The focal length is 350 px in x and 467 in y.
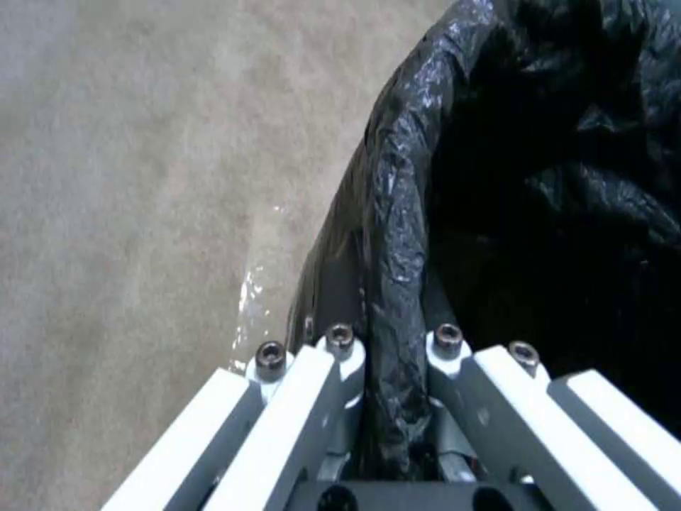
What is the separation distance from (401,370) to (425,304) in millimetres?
17

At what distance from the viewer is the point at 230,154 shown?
56.3 centimetres

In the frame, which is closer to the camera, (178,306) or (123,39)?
(178,306)

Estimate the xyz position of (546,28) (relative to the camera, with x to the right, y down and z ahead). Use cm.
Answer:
(8.9, -7.4, 15.1)

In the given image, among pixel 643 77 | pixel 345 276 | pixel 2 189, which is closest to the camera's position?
pixel 345 276

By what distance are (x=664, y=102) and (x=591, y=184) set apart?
0.141ft

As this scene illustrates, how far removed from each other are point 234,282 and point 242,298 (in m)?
0.021

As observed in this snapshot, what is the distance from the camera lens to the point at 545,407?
0.217 ft

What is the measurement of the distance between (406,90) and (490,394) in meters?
0.076

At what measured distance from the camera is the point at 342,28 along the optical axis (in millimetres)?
907

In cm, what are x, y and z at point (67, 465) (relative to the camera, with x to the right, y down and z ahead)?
(-25.8, 14.9, 32.2)

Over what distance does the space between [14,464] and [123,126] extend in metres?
0.340

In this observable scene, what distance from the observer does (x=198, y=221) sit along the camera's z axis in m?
0.486

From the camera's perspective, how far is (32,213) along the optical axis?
398 mm

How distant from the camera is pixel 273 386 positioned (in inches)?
3.44

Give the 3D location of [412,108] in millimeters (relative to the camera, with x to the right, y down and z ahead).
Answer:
(23, -35, 111)

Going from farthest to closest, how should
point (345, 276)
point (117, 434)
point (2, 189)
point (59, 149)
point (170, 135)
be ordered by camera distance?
point (170, 135) > point (59, 149) > point (2, 189) > point (117, 434) > point (345, 276)

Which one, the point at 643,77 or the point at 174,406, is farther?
the point at 174,406

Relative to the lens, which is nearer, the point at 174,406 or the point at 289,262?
the point at 174,406

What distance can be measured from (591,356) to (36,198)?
570 mm

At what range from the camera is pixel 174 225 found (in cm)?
46.8

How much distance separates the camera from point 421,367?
0.089 metres

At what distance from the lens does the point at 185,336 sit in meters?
0.415
